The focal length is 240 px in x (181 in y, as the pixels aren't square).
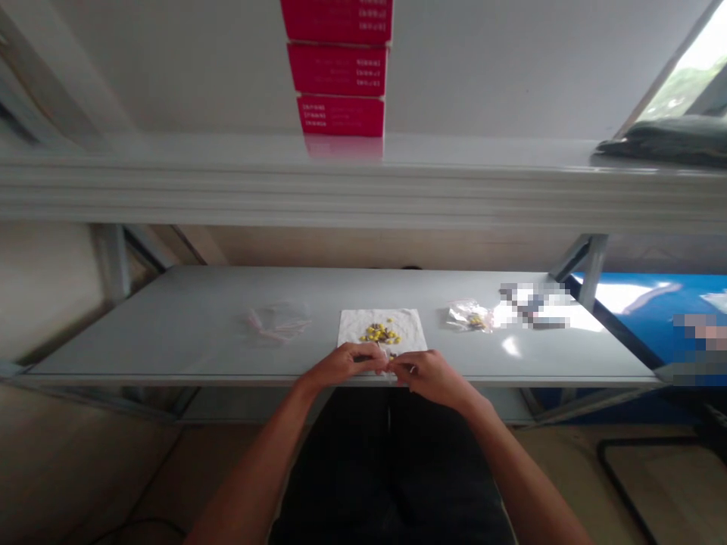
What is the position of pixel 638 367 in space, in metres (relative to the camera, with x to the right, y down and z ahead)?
(0.512, 0.237, 0.395)

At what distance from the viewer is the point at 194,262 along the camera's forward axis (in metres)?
0.880

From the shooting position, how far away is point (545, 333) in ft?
1.587

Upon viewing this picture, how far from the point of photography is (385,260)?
96.1cm

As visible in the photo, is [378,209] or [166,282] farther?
[166,282]

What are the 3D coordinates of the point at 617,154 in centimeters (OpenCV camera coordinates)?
(20.3, -12.5, 17.3)

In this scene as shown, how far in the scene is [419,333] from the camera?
493 mm

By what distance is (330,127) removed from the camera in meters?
0.319

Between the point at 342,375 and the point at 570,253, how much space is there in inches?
28.05

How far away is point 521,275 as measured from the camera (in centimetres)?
64.0

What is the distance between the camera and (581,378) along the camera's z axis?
0.394 metres

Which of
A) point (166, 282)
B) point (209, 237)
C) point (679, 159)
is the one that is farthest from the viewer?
point (209, 237)

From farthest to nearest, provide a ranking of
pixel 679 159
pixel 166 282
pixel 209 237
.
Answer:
pixel 209 237 → pixel 166 282 → pixel 679 159

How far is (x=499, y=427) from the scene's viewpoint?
0.278 metres

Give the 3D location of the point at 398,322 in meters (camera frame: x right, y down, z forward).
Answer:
(0.081, 0.146, 0.525)

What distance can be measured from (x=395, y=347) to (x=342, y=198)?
416 millimetres

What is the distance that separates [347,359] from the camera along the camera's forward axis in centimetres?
38.7

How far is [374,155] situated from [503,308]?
1.711 feet

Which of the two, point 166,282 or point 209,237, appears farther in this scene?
point 209,237

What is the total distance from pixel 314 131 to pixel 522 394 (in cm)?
112.4

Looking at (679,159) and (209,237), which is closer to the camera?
(679,159)

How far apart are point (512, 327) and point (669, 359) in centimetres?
28.5

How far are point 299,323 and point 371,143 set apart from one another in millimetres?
451
